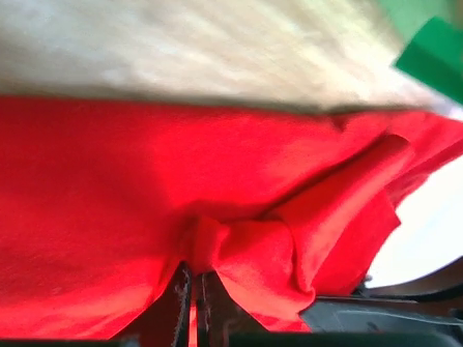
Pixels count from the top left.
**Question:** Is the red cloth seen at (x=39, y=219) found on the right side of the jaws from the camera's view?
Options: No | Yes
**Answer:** No

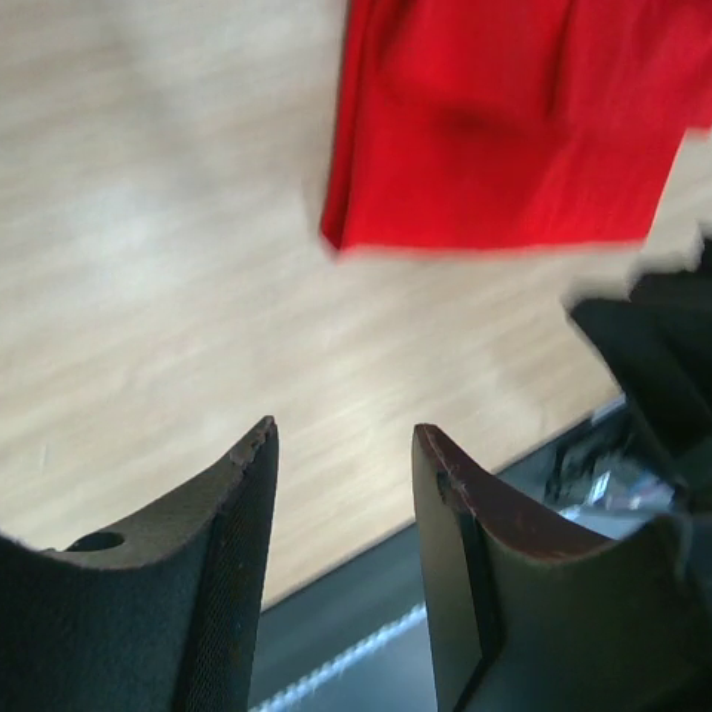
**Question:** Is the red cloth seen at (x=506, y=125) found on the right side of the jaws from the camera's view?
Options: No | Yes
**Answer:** Yes

